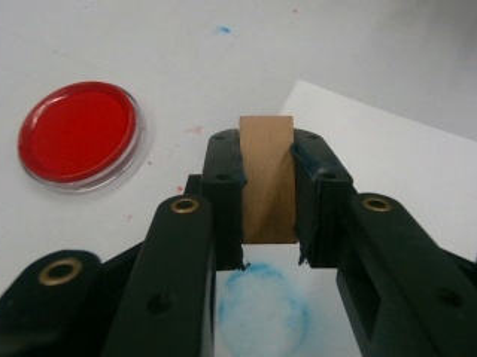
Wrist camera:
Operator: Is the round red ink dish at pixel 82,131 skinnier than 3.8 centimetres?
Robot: No.
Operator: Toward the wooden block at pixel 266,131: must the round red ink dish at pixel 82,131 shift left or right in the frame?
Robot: Right.
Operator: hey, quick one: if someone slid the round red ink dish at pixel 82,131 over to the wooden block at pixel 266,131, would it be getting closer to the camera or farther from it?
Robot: Closer.
